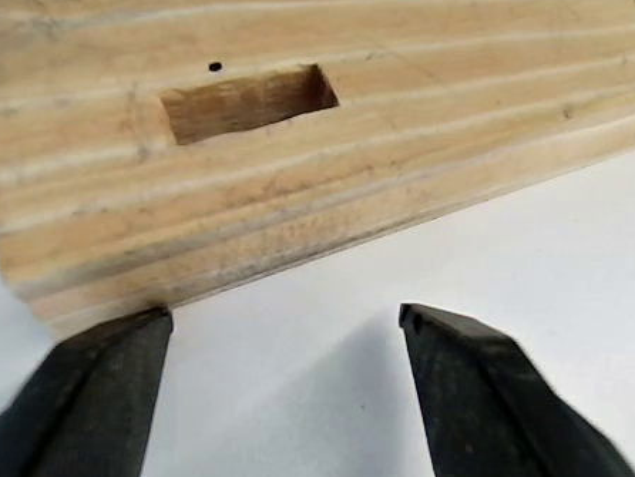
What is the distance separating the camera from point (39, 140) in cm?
8.2

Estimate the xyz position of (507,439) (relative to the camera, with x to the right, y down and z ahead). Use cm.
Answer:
(2.6, 2.8, 5.9)

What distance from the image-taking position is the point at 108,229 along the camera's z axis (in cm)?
7.6

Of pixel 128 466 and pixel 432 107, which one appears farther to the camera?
pixel 432 107

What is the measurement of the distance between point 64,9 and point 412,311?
101 mm

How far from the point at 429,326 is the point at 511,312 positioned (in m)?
0.045

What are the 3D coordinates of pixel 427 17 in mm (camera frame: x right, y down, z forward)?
(30, -60, 123)

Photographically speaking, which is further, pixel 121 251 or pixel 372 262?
pixel 372 262

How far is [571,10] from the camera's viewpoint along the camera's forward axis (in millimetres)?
139

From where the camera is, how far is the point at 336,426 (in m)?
0.098

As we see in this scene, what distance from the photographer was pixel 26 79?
0.286ft

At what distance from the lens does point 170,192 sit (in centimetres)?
8.1

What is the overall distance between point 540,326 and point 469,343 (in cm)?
5.7

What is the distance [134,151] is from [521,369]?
0.257 ft

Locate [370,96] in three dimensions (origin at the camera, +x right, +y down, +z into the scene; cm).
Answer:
(1.2, -3.3, 10.4)

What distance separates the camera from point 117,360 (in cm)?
7.2

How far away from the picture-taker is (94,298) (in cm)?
8.5

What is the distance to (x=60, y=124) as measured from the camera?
3.29 inches

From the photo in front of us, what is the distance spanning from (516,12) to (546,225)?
6.3 centimetres

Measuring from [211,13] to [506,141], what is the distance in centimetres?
7.6

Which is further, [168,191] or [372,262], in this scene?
[372,262]
